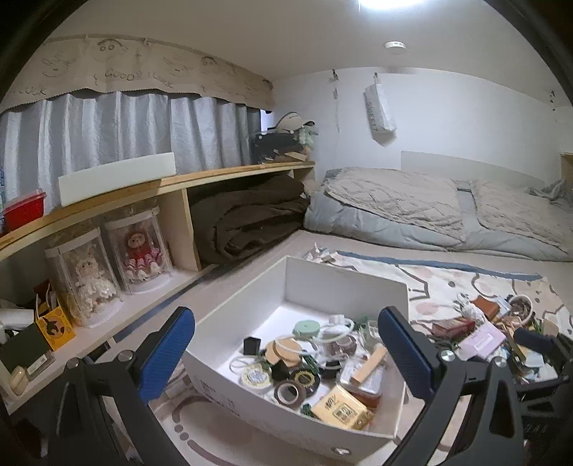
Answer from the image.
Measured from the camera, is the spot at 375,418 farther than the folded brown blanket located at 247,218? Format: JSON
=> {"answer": false}
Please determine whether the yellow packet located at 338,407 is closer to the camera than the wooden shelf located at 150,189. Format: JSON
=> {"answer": true}
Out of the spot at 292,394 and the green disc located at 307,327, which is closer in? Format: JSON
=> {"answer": "spot at 292,394"}
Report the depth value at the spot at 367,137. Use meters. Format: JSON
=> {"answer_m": 1.14}
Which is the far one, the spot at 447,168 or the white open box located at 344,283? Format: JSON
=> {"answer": "spot at 447,168"}
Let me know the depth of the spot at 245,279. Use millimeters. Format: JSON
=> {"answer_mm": 623}
